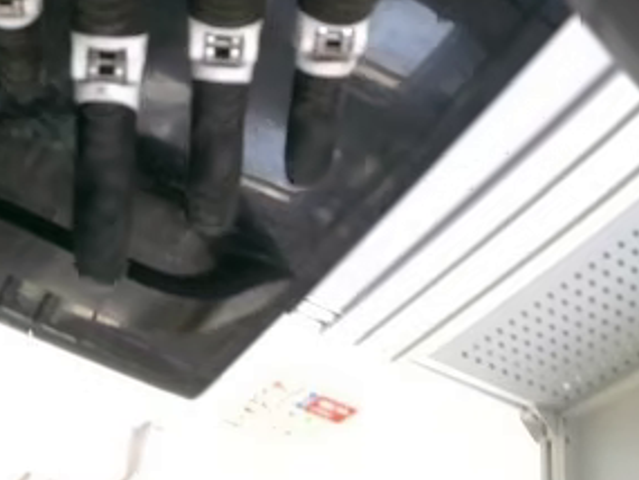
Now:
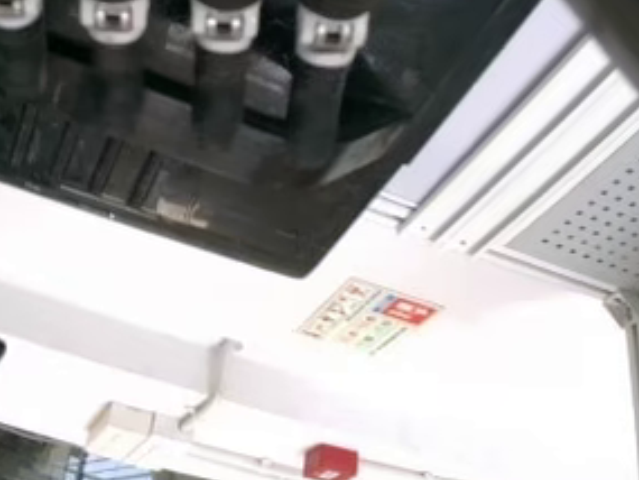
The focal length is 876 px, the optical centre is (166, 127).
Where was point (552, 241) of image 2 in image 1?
[472, 355]
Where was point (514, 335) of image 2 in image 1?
[431, 441]
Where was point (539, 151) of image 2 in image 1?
[463, 269]
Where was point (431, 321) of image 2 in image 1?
[351, 421]
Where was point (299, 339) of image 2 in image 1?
[220, 427]
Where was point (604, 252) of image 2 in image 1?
[522, 369]
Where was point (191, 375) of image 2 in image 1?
[112, 454]
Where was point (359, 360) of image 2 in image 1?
[278, 452]
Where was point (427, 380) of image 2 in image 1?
[343, 477]
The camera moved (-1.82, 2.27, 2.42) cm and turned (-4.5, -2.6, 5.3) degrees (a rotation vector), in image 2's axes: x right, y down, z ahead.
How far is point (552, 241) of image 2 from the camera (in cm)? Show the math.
In image 1: (472, 355)
Lens distortion: too large to triangulate
Depth ≈ 86.2 cm
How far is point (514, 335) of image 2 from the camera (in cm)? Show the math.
In image 1: (431, 441)
Lens distortion: too large to triangulate
Depth ≈ 101.0 cm
